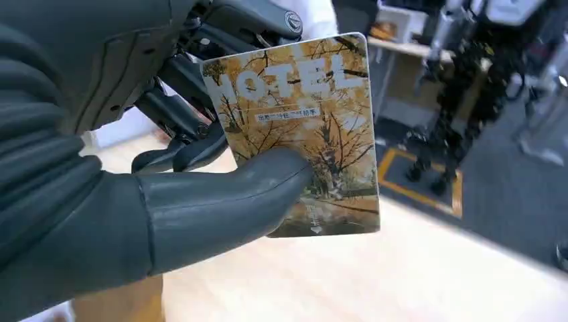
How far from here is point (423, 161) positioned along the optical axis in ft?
6.271
